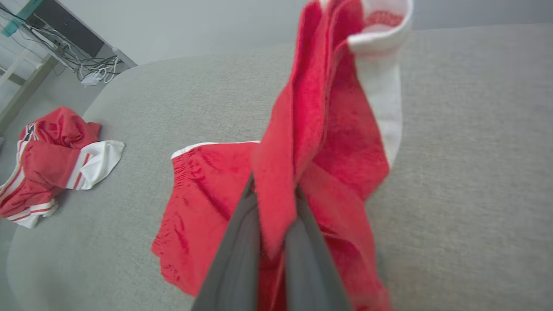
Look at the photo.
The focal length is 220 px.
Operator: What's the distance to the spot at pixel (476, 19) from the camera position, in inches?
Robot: 16.7 inches.
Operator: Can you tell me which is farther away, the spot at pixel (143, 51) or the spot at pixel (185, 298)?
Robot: The spot at pixel (143, 51).
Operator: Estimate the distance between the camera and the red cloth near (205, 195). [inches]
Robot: 7.0 inches.
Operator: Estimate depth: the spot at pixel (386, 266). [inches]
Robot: 5.8 inches.
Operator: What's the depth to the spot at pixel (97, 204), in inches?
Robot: 11.7 inches.
